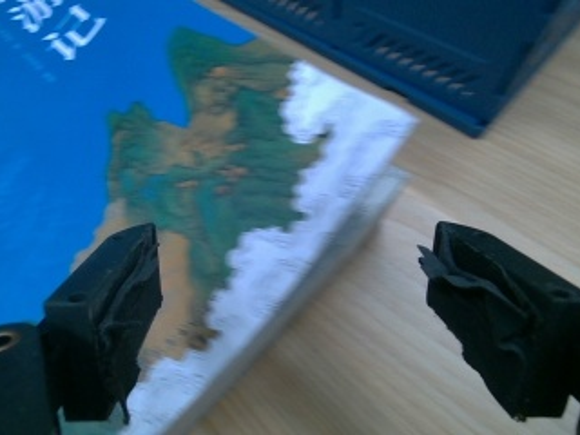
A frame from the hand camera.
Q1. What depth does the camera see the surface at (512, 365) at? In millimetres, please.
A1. 69

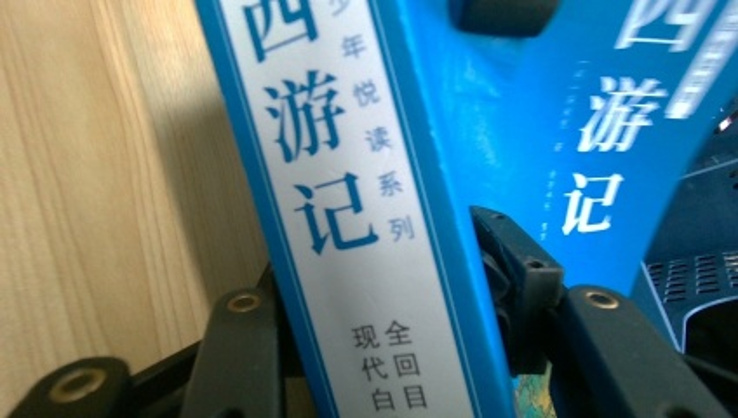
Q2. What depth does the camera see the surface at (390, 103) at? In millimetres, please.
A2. 70

